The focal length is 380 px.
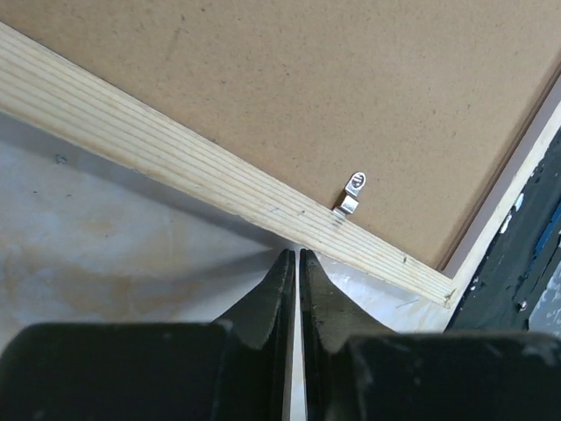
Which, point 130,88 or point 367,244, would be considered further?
point 367,244

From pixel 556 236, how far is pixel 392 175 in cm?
21.2

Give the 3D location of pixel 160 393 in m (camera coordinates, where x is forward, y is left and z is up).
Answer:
(0.030, 0.009, -0.014)

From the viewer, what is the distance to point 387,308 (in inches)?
8.11

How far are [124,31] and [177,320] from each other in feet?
0.306

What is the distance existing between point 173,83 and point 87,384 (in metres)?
0.082

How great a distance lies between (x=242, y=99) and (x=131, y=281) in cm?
6.7

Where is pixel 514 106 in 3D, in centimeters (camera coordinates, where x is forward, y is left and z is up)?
(18.0, -11.5, 5.1)

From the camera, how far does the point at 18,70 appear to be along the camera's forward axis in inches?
2.93

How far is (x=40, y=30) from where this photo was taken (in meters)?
0.081

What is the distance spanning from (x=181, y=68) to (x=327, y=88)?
47mm

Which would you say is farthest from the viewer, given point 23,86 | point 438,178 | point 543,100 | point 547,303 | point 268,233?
point 547,303

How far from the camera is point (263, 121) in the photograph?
0.114m

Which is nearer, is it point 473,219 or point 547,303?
point 473,219

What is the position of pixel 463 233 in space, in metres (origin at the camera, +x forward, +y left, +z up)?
(0.199, -0.099, -0.013)

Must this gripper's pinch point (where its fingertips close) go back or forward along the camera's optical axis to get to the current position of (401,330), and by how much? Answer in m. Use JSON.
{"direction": "forward", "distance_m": 0.072}

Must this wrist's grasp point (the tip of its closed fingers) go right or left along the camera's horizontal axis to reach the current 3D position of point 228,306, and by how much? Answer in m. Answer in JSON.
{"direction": "left", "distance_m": 0.027}

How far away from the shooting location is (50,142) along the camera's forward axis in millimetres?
97

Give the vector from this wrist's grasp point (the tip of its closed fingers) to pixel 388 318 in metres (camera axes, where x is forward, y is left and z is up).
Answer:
(0.062, -0.054, -0.042)

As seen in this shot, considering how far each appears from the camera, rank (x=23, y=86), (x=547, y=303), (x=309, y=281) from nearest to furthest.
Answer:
(x=23, y=86) < (x=309, y=281) < (x=547, y=303)

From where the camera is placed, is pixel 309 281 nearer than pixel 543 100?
Yes

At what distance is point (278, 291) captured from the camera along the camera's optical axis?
0.098 m

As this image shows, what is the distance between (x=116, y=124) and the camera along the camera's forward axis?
86 millimetres

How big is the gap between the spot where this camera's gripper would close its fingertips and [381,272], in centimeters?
3.7

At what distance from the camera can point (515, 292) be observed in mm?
281

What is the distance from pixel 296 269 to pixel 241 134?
2.09 inches

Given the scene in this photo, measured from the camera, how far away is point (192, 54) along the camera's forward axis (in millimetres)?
97
